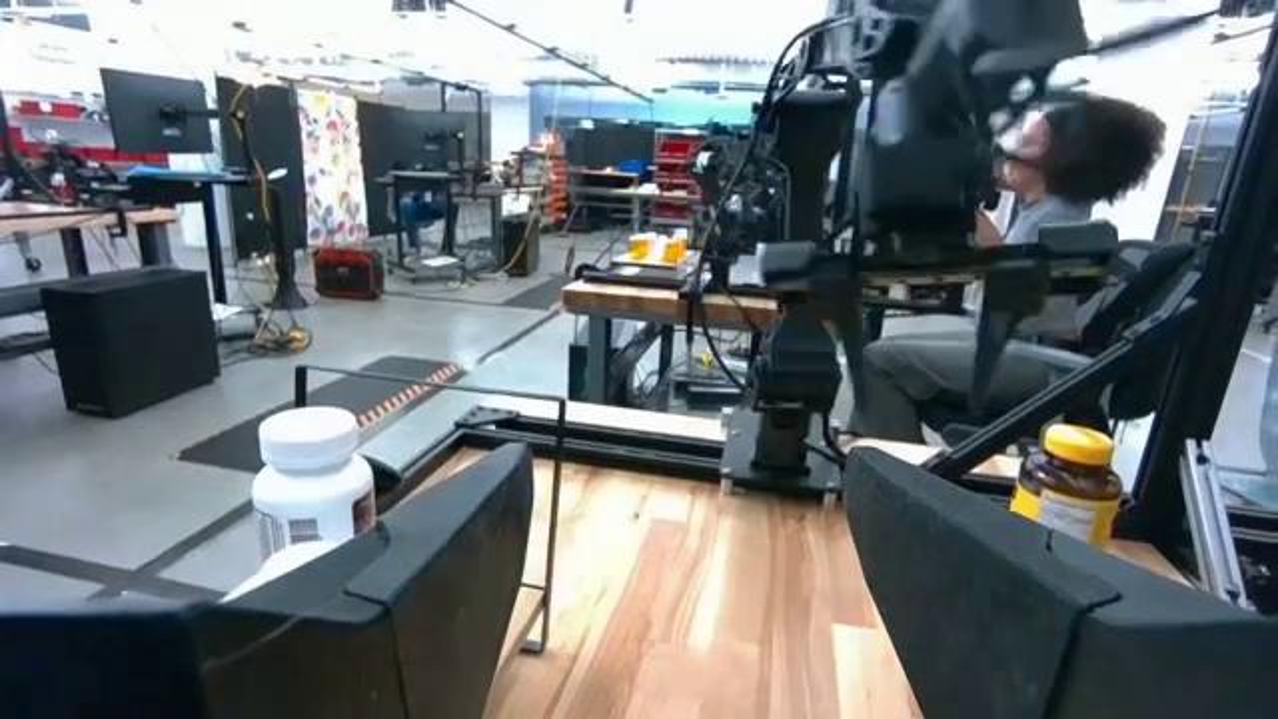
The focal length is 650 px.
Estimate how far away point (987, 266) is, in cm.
34.5
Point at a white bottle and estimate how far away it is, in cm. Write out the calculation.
Pixel: (312, 482)
Endpoints: (297, 408), (322, 539)
Apparent span = √((322 - 297)² + (539 - 408)²) = 133 px
True span ≈ 7.9 cm
Depth = focal length · true span / apparent span = 650 · 7.9 / 133 = 38.6 cm
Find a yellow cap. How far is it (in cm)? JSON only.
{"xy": [1081, 446], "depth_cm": 51.0}
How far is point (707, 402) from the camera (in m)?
2.71
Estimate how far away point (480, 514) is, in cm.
7.9
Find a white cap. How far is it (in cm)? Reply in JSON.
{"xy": [308, 436], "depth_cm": 35.9}
